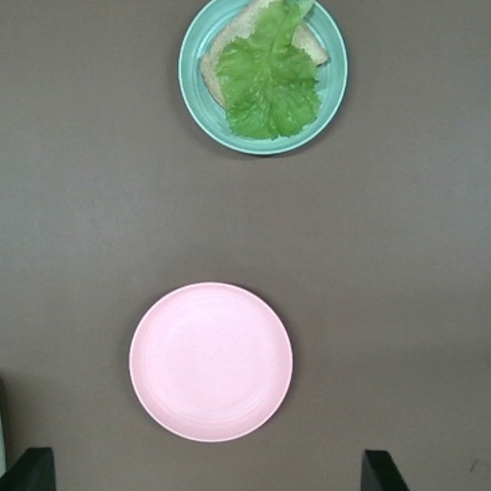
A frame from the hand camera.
In the real world, how wide is the pink plate in cm?
20.0
what depth is the pink plate at
(Unit: cm)
65.5
